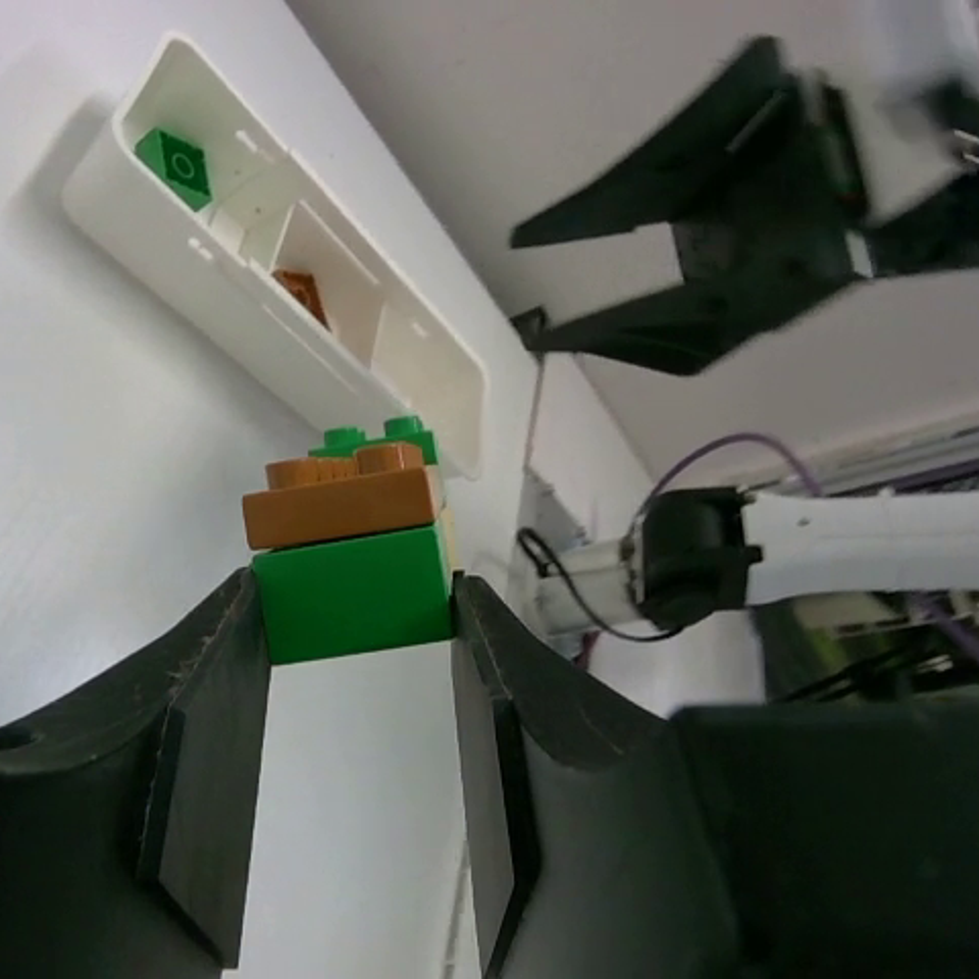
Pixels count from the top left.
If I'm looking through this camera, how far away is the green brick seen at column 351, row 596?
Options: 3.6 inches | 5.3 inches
5.3 inches

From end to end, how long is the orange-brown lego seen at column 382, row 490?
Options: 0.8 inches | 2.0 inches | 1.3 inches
1.3 inches

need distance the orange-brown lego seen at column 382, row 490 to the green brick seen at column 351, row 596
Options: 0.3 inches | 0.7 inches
0.7 inches

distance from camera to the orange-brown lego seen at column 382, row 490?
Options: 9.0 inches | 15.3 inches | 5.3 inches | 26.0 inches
5.3 inches

